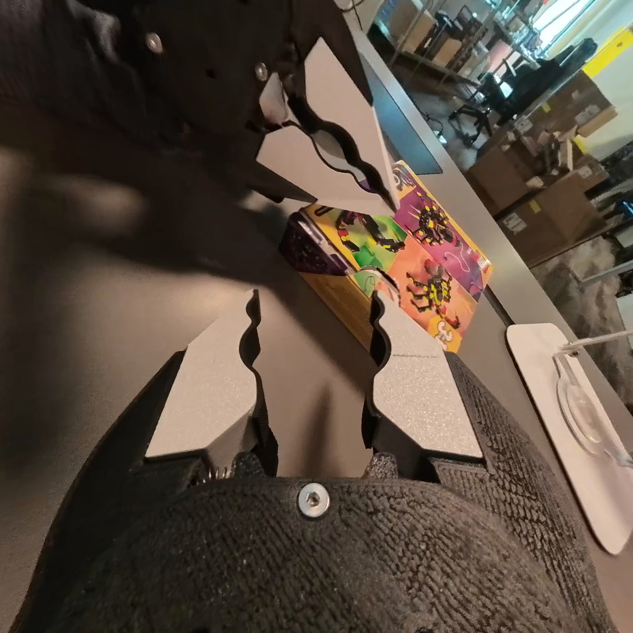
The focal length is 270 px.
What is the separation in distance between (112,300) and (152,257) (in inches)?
1.30

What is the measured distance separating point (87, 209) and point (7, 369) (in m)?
0.090

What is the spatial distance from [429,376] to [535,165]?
283.3 centimetres

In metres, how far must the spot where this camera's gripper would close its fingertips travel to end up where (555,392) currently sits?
0.333

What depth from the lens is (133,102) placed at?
0.149 meters

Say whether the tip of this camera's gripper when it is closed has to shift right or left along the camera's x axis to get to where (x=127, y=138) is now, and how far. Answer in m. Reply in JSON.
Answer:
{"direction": "left", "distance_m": 0.125}

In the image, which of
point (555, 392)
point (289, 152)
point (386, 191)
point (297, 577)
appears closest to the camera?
point (297, 577)

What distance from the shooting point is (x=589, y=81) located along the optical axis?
253.7cm

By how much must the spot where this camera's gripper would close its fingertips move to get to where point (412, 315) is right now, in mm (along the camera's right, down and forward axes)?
(63, 13, 21)

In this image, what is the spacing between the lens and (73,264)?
0.135 meters

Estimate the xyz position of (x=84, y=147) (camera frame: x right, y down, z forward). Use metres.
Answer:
(-0.141, -0.103, 0.162)

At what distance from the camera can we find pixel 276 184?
0.148 metres

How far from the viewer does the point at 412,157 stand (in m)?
0.385

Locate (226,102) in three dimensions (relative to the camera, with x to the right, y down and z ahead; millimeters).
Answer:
(-41, -98, 122)

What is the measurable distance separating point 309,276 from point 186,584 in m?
0.168

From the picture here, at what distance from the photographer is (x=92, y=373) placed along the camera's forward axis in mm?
122

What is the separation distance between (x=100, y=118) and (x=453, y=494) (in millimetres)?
249

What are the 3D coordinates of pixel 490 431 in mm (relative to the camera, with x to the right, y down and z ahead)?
(43, 29, 66)

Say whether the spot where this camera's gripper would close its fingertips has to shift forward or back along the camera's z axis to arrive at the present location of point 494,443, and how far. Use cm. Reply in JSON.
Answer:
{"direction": "back", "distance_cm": 9.0}

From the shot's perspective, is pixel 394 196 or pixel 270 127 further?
pixel 394 196

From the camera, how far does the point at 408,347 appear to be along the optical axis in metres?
0.093

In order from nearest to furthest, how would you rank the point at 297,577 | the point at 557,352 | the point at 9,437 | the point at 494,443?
the point at 297,577 → the point at 494,443 → the point at 9,437 → the point at 557,352

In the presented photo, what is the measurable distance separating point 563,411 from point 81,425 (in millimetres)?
418

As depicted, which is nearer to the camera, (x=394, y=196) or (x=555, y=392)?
(x=394, y=196)

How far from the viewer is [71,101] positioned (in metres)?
0.152

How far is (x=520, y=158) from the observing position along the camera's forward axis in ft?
6.872

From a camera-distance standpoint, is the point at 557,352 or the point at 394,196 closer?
the point at 394,196
